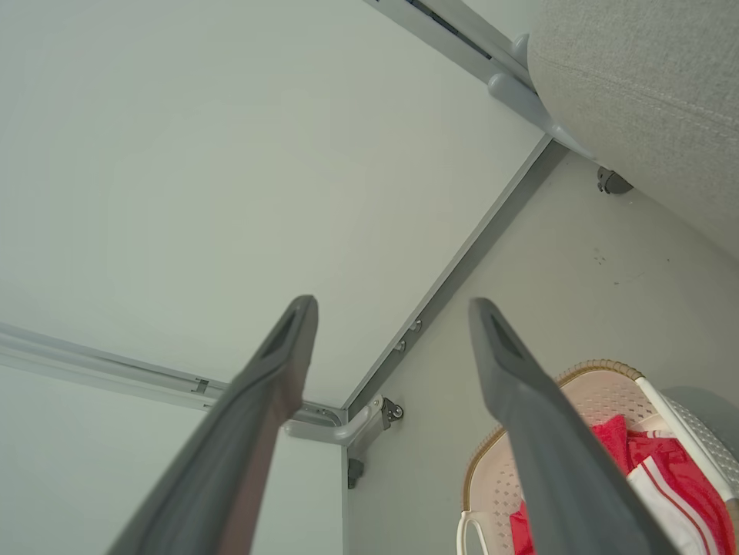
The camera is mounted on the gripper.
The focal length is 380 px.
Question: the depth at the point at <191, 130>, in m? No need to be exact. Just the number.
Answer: 0.68

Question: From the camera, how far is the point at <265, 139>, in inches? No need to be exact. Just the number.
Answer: 27

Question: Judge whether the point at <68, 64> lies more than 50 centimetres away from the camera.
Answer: Yes

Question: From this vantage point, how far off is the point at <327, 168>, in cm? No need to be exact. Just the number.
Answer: 74

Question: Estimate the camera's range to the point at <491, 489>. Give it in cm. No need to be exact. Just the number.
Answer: 50

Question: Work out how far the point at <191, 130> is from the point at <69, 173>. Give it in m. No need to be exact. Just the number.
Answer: 0.25

